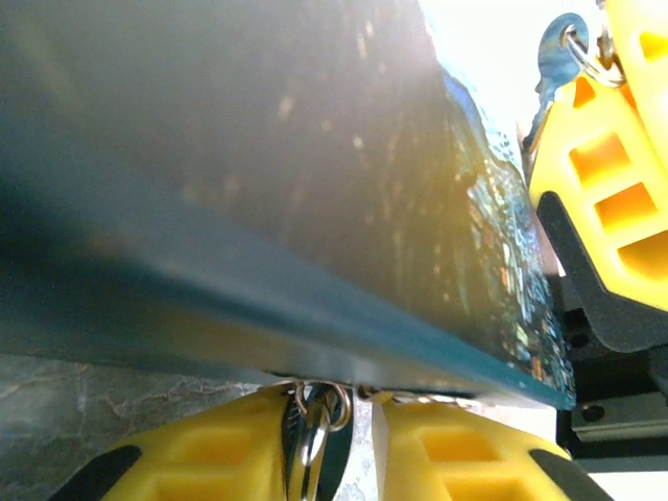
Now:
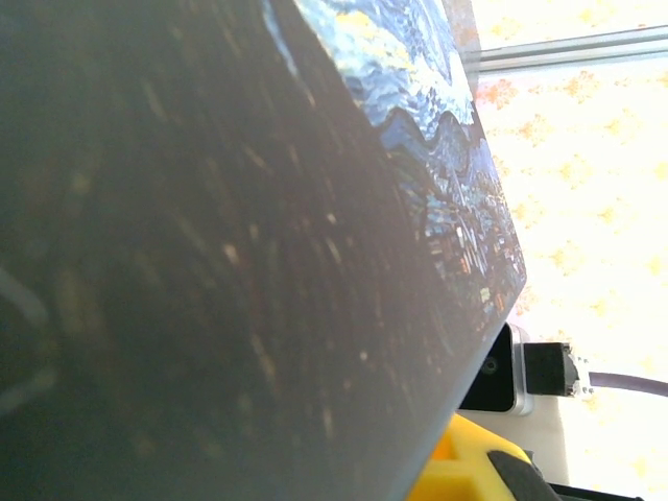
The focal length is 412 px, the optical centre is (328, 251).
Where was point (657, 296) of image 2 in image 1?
out of view
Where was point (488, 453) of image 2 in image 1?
on the gripper
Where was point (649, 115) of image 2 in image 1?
out of view
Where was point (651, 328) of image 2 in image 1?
out of view
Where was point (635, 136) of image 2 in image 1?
out of view
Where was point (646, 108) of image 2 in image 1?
out of view
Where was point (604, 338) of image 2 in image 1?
out of view
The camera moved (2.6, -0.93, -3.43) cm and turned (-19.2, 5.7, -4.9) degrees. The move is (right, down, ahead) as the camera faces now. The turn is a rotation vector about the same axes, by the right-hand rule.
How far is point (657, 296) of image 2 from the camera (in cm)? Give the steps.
In image 1: out of view, so can't triangulate
Depth by eye: about 58.6 cm
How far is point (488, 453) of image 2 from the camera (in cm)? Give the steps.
In image 1: it moves with the camera, so can't triangulate
Depth by eye: about 6.2 cm
